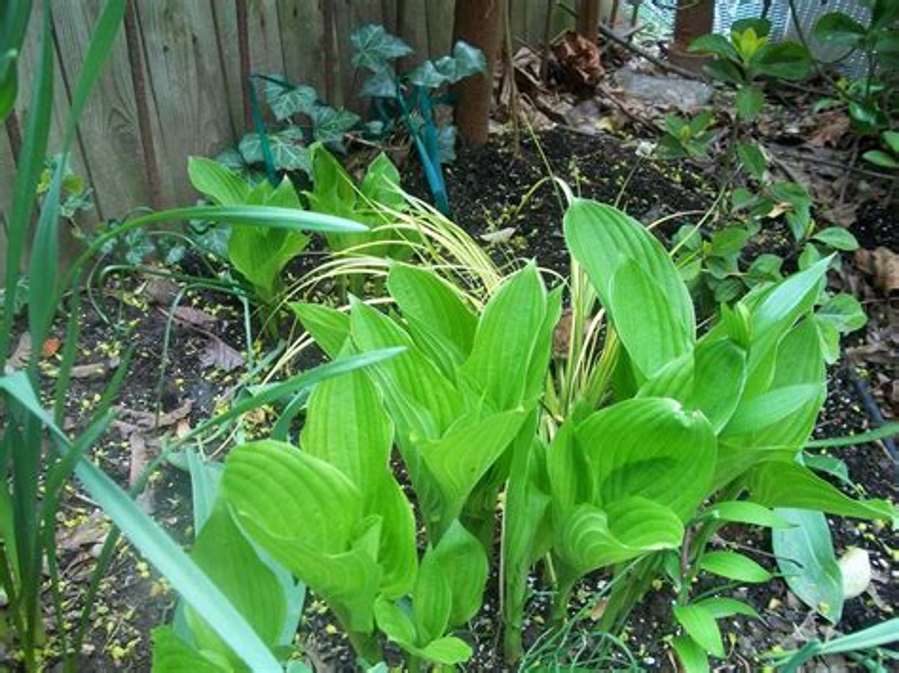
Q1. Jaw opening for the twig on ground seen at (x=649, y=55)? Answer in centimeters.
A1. 1.3 cm

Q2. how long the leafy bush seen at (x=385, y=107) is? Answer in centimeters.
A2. 40.6 cm

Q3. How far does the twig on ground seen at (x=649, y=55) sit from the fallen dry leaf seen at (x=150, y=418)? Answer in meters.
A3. 1.270 m

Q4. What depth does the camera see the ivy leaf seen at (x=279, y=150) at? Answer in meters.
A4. 2.054 m

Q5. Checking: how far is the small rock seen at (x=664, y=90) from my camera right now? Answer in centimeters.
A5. 262.7 cm

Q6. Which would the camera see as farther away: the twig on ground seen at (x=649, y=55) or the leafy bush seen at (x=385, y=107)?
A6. the twig on ground

